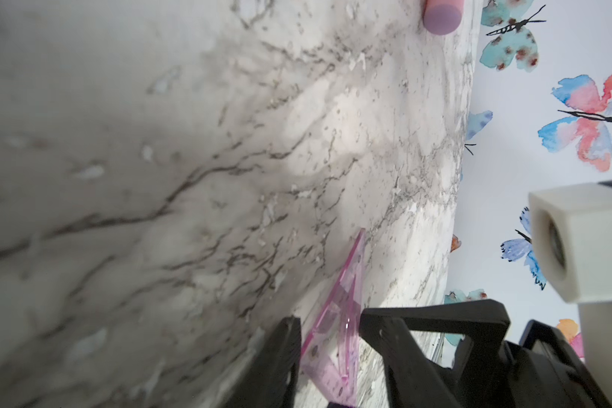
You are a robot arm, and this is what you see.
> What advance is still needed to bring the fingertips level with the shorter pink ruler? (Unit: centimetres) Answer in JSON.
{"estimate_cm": 1.4}
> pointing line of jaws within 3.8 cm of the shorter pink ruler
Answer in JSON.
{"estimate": false}
